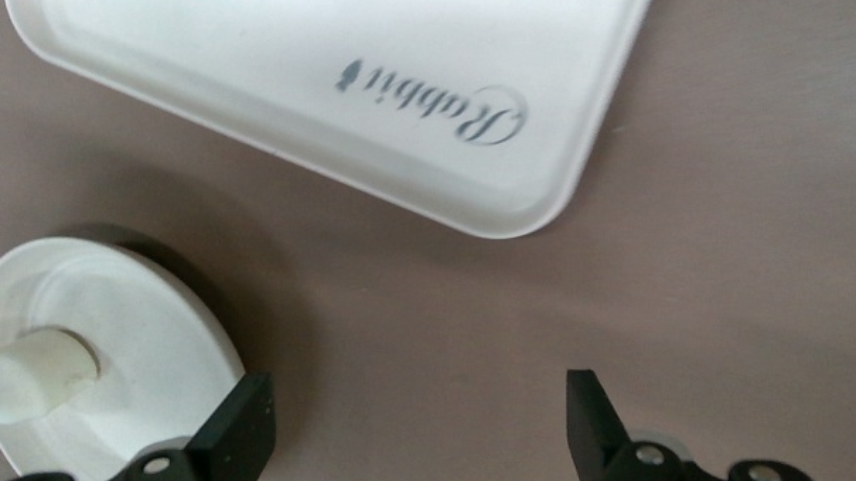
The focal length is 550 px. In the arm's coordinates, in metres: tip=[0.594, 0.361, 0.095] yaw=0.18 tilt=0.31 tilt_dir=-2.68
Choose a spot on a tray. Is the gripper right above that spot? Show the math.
Tray: at (283, 14)
Spot straight below the gripper: (493, 273)
Error right in the picture ≈ -0.100 m
Error up in the picture ≈ 0.119 m
Picture right, in the arm's axes = (cos(yaw), sin(yaw)) = (cos(0.18), sin(0.18)) = (0.984, 0.179)
Picture up, in the arm's axes = (-sin(yaw), cos(yaw)) = (-0.179, 0.984)
Move = error right × picture right + error up × picture up = -0.100 × (0.984, 0.179) + 0.119 × (-0.179, 0.984) = (-0.120, 0.099) m
Goal = tip + move = (0.594, 0.361) + (-0.120, 0.099) = (0.474, 0.460) m
Distance to move = √((-0.120)² + 0.099²) = 0.156 m
Lined up (within 0.02 m)? 0.156 ≥ 0.02, so no
